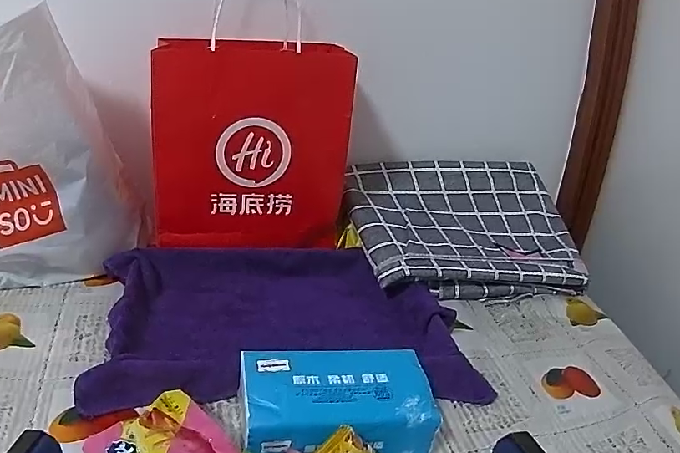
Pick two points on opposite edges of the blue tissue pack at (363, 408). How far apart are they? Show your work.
Actual size ≈ 15.6 cm
Edge pixels: (242, 410), (439, 407)
Apparent size = sqrt((439 - 242)^2 + (410 - 407)^2) = 197 px
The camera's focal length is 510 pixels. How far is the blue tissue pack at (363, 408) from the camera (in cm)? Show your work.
Distance = focal length * actual size / apparent size = 510 * 15.6 / 197 = 40.4 cm
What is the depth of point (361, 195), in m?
0.686
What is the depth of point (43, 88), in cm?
44.0
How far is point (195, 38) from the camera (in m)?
0.604
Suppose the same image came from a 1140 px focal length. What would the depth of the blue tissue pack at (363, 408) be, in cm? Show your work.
Distance = focal length * actual size / apparent size = 1140 * 15.6 / 197 = 90.3 cm
